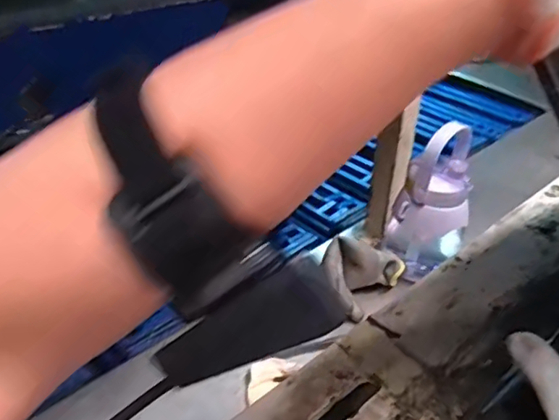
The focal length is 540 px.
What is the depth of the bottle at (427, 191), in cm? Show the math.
Opposite edges: (461, 123), (408, 281)
Actual span ≈ 23.4 cm
Apparent span = √((461 - 408)² + (281 - 123)²) = 167 px
Distance = focal length × actual span / apparent span = 540 × 23.4 / 167 = 75.7 cm
